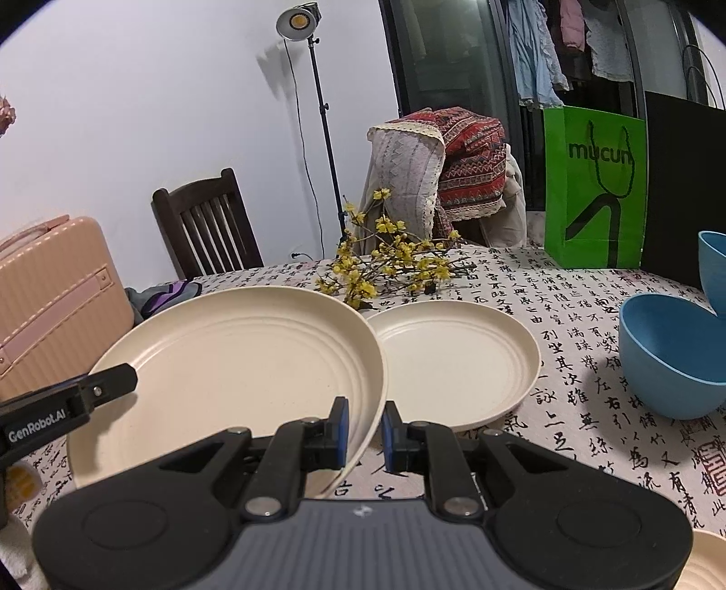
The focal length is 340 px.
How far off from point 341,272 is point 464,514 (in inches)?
16.07

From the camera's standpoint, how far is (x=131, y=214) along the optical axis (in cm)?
66.8

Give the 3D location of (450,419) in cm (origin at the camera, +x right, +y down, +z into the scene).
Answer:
(7.3, 7.9, 27.6)

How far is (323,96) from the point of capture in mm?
1452

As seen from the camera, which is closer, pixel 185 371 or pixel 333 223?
pixel 185 371

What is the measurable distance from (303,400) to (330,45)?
6.282ft

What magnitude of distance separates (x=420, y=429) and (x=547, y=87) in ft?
9.082

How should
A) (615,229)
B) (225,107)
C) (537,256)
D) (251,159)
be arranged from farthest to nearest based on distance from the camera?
(251,159) → (225,107) → (537,256) → (615,229)

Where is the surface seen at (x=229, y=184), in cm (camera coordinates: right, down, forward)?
(-48.5, -51.1, 106.0)

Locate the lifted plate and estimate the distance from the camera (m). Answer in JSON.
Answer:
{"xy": [236, 363], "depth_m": 0.199}

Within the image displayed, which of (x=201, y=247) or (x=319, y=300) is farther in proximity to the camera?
(x=201, y=247)

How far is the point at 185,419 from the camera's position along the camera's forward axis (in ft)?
0.553

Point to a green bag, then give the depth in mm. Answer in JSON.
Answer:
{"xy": [595, 186], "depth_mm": 414}

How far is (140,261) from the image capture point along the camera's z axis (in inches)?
28.14

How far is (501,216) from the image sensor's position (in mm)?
1065

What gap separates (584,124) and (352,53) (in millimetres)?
1578

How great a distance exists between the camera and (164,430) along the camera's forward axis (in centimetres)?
16.1

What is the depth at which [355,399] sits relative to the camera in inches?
6.60

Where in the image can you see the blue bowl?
[672,363]

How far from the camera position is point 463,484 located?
0.205 ft
